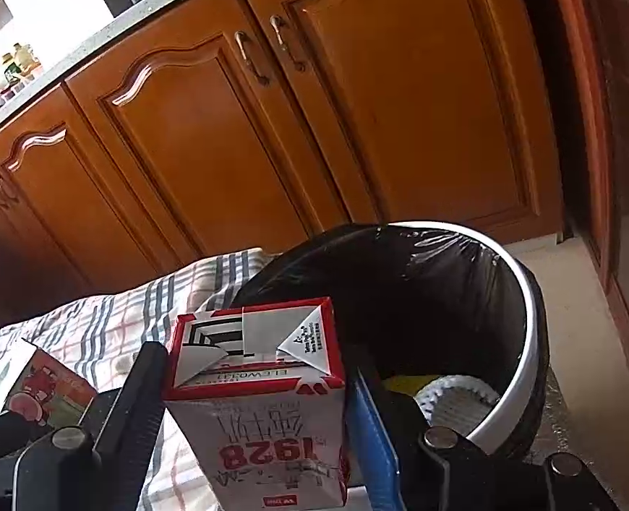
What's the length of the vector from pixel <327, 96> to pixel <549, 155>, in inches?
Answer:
About 16.2 in apart.
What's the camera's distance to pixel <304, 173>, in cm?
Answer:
82.0 cm, roughly.
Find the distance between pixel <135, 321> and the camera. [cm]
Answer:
The depth is 37.1 cm.
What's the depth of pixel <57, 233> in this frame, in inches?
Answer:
Estimated at 41.0 in.
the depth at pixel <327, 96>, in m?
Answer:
The camera is 0.715 m from pixel <327, 96>.
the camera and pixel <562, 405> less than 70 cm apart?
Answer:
yes
